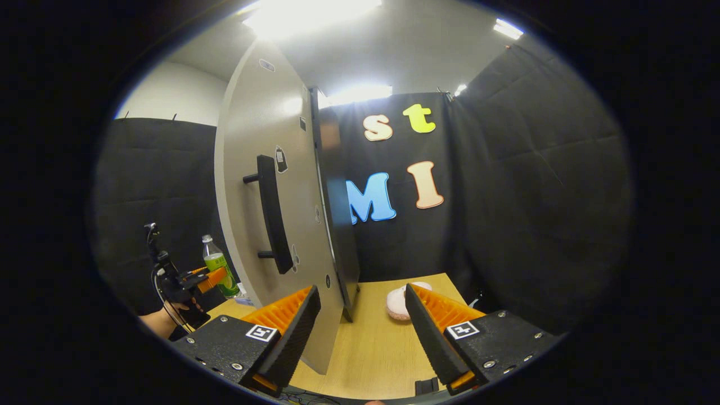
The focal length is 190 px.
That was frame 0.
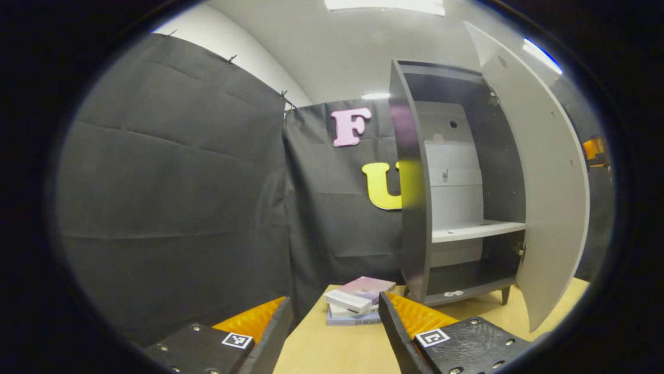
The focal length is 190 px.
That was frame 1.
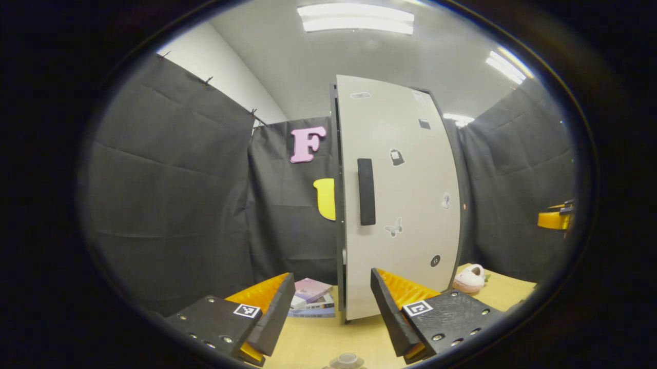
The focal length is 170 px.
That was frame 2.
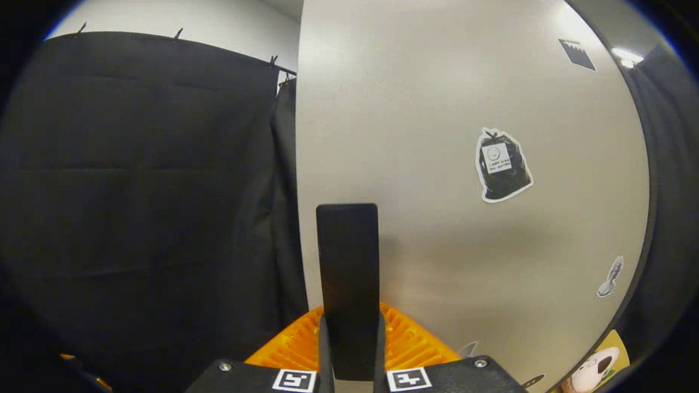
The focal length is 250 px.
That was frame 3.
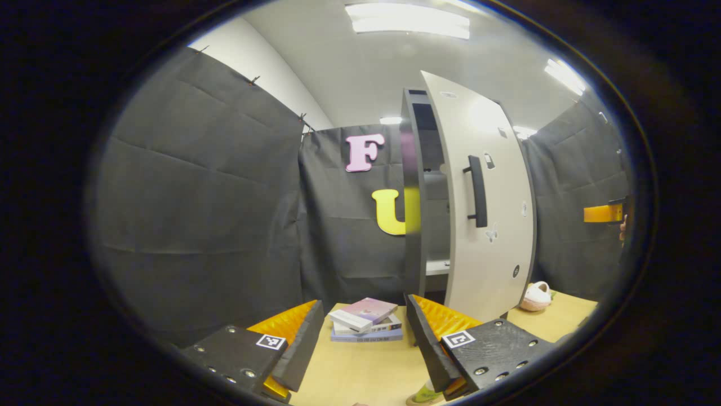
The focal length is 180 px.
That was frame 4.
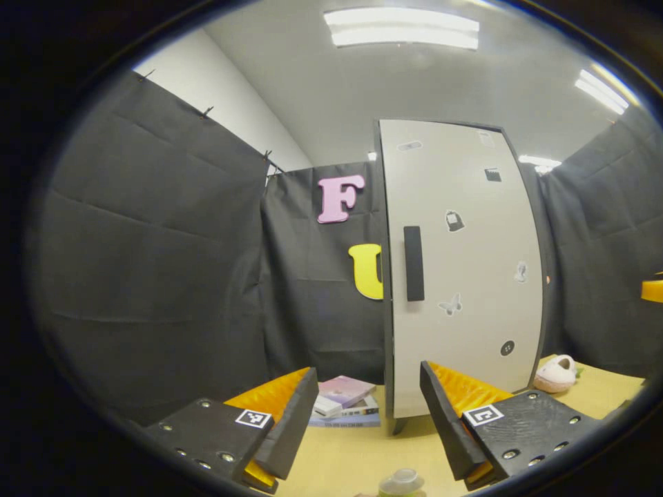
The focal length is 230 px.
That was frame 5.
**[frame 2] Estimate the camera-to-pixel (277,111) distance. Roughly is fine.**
The distance from the camera to pixel (277,111) is 271 centimeters.

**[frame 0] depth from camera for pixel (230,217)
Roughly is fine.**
The z-distance from the camera to pixel (230,217) is 14 centimeters.

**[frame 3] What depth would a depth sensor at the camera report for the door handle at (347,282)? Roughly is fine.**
Measured from the camera, the door handle at (347,282) is 12 centimeters away.

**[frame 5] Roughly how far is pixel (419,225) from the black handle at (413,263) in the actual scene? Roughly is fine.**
Measured in 3D, the distance from pixel (419,225) to the black handle at (413,263) is 10 centimeters.

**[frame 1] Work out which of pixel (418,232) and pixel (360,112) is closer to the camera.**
Of the two, pixel (418,232) and pixel (360,112), the one nearest the camera is pixel (418,232).

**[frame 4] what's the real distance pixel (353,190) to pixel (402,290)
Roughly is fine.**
The distance from pixel (353,190) to pixel (402,290) is 78 centimeters.

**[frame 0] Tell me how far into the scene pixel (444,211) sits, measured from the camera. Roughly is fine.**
The distance from the camera to pixel (444,211) is 95 centimeters.

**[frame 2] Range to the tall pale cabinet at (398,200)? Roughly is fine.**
The tall pale cabinet at (398,200) appears at a camera distance of 41 centimeters.

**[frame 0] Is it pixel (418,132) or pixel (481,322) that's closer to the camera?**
Comparing how far pixel (418,132) and pixel (481,322) are from the camera, the nearer is pixel (481,322).

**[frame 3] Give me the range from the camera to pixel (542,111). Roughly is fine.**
The depth of pixel (542,111) is 13 centimeters.

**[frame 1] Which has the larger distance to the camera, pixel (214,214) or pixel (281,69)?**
Between pixel (214,214) and pixel (281,69), the greater distance from the camera belongs to pixel (281,69).

